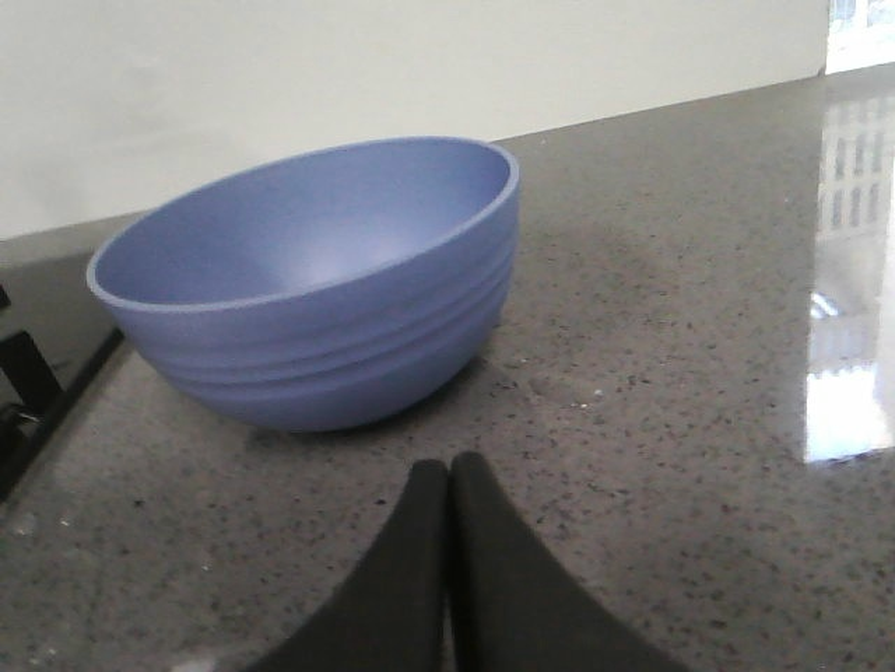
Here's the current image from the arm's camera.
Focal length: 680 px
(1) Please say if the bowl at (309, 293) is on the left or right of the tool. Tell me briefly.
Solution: It's left for the bowl.
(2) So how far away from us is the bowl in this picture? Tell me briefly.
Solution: Estimated at 7 inches.
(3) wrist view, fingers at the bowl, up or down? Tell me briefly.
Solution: Needs to go up.
